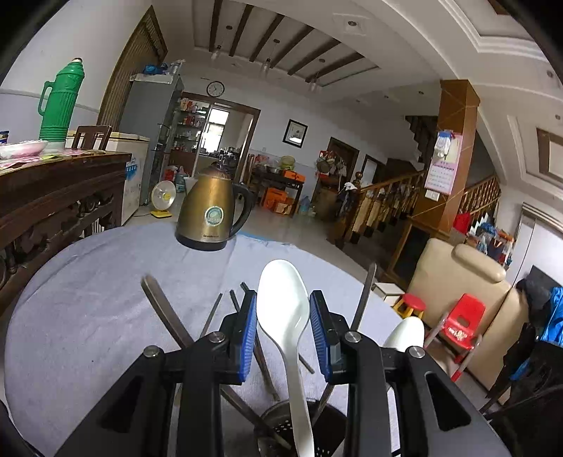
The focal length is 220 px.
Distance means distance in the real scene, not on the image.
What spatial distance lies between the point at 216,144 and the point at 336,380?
16.484ft

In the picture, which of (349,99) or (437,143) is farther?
(349,99)

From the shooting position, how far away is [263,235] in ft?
9.229

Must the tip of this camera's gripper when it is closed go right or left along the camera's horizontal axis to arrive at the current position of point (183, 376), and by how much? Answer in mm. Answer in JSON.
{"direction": "left", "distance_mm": 32}

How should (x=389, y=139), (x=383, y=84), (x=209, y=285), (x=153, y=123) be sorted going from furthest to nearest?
(x=389, y=139) > (x=383, y=84) > (x=153, y=123) > (x=209, y=285)

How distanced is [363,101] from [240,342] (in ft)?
16.758

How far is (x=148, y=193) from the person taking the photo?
245.9 cm

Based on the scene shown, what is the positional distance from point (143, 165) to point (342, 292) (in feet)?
8.154

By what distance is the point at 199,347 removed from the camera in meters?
0.069

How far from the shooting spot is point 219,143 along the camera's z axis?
171.15 inches

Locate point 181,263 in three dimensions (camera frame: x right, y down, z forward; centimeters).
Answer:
(-22.9, 5.2, 46.2)

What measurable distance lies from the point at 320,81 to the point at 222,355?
14.875 ft

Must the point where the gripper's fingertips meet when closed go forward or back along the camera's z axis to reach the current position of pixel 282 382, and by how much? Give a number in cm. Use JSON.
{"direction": "forward", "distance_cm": 12.3}

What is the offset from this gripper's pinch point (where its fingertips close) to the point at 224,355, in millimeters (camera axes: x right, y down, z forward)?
(-20, 7, -62)

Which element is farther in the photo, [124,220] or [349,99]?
[349,99]

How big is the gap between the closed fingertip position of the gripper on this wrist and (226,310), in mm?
270

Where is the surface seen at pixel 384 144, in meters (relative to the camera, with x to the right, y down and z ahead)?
(2.957, -2.769, 5.223)

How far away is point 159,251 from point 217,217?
17.7 cm

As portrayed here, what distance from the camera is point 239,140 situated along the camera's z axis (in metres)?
4.435

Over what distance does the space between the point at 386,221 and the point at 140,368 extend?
394.7cm

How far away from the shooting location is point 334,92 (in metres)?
3.532

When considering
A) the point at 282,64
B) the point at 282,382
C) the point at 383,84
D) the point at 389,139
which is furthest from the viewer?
the point at 389,139

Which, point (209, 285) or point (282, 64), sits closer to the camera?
point (209, 285)

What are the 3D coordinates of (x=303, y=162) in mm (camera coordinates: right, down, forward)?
(542, -1865, 4854)

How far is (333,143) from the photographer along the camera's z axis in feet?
15.965

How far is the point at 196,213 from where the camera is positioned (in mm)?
532

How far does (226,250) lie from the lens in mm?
608
